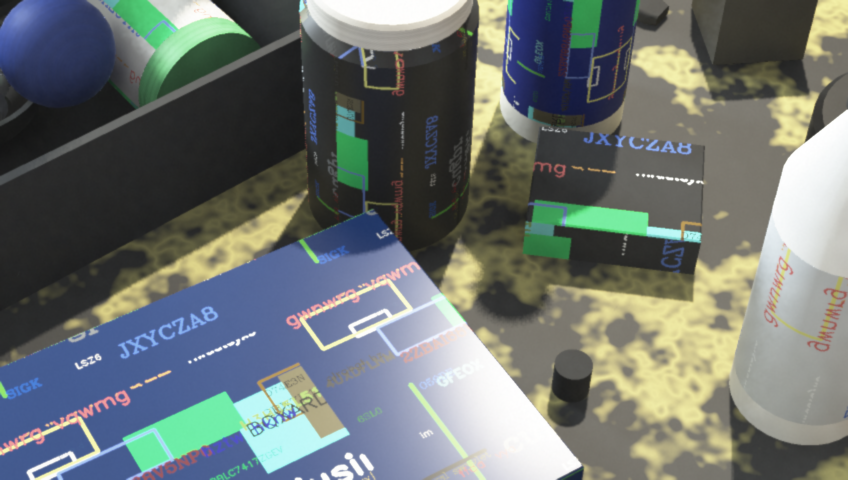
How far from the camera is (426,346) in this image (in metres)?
0.66

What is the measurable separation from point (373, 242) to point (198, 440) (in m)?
0.12

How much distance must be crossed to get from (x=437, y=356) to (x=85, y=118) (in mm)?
282

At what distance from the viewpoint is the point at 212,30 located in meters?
0.79

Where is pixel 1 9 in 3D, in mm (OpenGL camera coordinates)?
(-237, 129, -896)

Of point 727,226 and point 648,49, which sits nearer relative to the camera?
point 727,226

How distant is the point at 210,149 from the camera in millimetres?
781

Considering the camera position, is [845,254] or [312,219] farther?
[312,219]

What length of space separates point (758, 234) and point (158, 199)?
29.6 centimetres

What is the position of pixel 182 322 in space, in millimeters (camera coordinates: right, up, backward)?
(-100, -34, -663)

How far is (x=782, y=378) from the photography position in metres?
0.68

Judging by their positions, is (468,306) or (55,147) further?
(55,147)

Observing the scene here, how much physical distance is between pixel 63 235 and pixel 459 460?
24.0cm

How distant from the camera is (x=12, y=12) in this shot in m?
0.77

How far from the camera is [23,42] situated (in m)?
0.76

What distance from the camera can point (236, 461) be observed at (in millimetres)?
616

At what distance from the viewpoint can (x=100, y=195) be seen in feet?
2.46

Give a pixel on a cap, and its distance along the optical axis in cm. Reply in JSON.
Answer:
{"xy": [572, 375], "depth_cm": 71.1}
